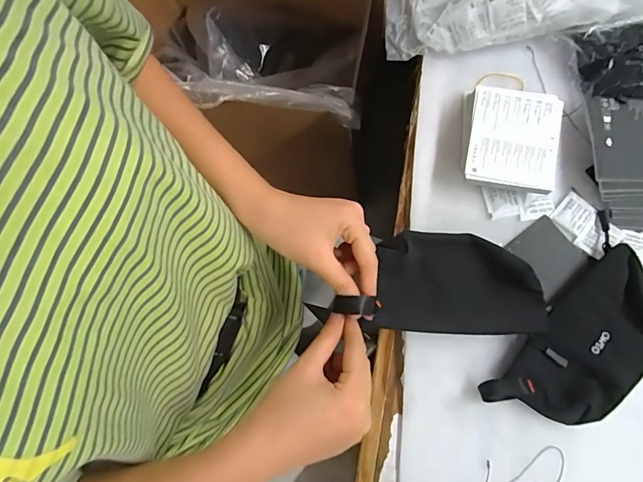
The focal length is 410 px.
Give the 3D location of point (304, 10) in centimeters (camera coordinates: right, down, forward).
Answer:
(-4.1, -57.0, 103.2)

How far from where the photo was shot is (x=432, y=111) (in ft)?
1.593

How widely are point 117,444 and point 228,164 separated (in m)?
0.208

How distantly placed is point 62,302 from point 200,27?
1.164m

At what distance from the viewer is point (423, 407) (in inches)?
16.34

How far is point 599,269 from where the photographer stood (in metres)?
0.410

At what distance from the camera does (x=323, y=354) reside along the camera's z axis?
0.318 metres

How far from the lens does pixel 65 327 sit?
0.721ft

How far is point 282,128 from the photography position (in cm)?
81.7

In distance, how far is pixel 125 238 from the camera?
0.766 ft

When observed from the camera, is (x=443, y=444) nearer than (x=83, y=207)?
No

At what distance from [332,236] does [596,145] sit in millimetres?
324

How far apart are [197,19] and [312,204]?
3.492ft

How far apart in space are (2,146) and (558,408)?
0.449 metres

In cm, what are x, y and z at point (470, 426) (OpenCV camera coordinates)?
(15.0, 18.6, 40.5)

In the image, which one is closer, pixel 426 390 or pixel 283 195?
pixel 283 195

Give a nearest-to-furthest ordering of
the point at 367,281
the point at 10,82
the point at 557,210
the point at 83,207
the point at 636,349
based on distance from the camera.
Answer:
1. the point at 10,82
2. the point at 83,207
3. the point at 367,281
4. the point at 636,349
5. the point at 557,210

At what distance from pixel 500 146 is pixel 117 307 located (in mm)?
375

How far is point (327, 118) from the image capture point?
783 millimetres

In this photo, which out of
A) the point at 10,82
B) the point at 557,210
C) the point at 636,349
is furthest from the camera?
the point at 557,210

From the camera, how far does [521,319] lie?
382 mm

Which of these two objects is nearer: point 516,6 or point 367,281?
point 367,281

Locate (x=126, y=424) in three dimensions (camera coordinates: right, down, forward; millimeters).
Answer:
(-121, 115, 272)
